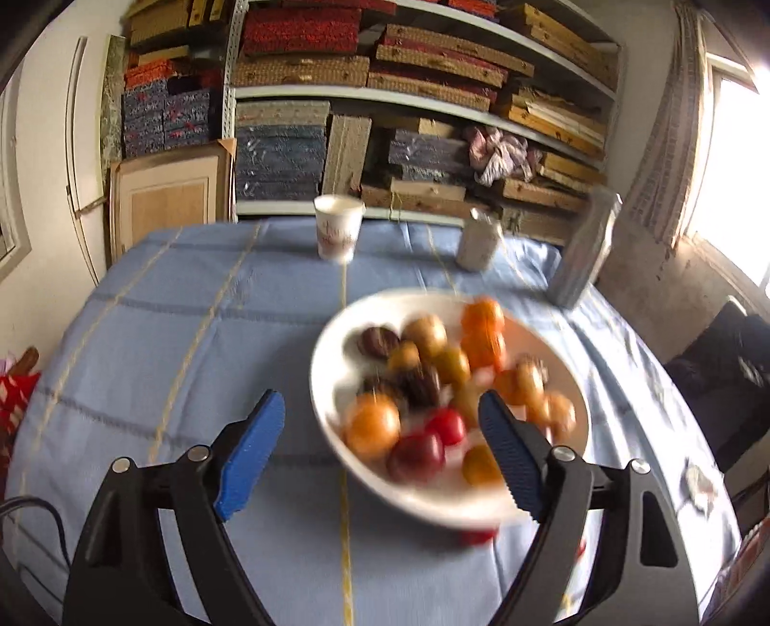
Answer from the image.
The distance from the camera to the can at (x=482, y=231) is 42.7 centimetres.
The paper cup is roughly 6.1 centimetres across.
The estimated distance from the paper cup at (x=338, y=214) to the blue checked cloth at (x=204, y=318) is 21.7 centimetres.
